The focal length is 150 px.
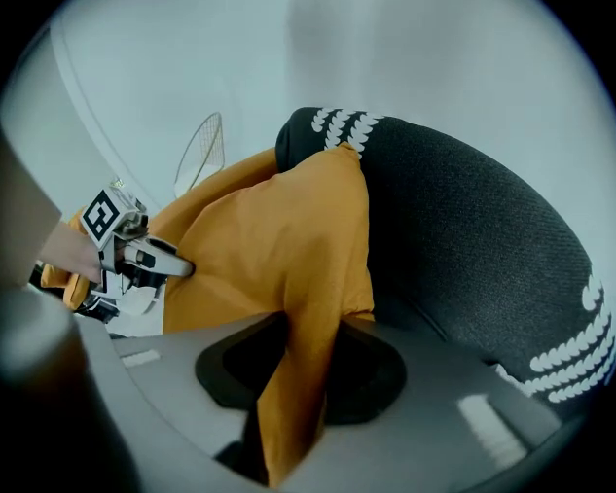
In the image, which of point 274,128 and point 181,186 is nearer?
point 274,128

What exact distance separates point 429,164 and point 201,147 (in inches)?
52.78

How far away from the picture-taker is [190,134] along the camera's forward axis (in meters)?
0.76

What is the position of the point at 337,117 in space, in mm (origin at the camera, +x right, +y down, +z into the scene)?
(73, -318, 287)

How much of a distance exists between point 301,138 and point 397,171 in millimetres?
307

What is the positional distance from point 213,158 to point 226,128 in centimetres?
22.8

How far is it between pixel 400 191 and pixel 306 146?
29.6 centimetres

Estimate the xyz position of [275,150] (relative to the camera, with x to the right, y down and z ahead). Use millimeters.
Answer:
(-114, -345, 462)

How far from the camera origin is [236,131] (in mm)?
814

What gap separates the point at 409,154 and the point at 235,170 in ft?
1.72

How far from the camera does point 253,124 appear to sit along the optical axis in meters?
0.69

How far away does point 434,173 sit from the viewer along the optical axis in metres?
0.18

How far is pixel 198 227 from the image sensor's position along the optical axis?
201 mm

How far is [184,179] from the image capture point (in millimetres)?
792

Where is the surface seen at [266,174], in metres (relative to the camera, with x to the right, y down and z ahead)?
(-0.154, -0.265, 0.495)

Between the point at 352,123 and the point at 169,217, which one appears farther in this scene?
the point at 169,217

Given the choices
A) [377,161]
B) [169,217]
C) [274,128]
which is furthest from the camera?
[274,128]

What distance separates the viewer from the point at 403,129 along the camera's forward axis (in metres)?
0.20

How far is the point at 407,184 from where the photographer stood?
0.718 ft

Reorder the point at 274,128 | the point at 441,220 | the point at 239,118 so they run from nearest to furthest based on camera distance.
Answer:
the point at 441,220 < the point at 274,128 < the point at 239,118

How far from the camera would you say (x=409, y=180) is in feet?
0.70

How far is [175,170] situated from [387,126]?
1.41 m
